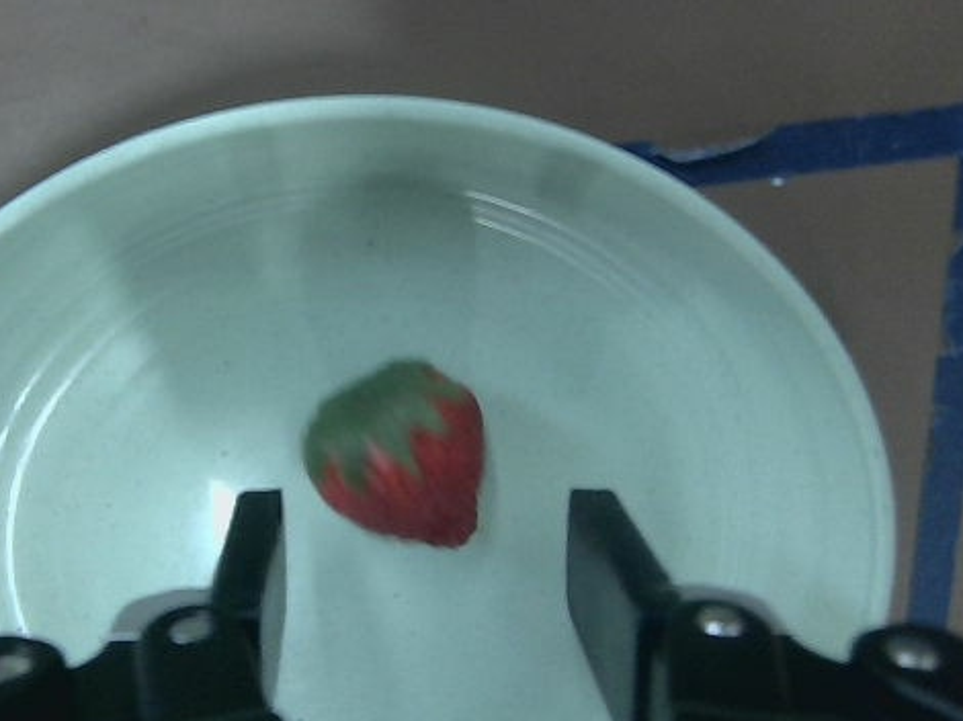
The remaining forward travel before the fingers are even with the pale mint-green plate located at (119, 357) is 17 millimetres.
Relative to my fingers, the pale mint-green plate is on my left.
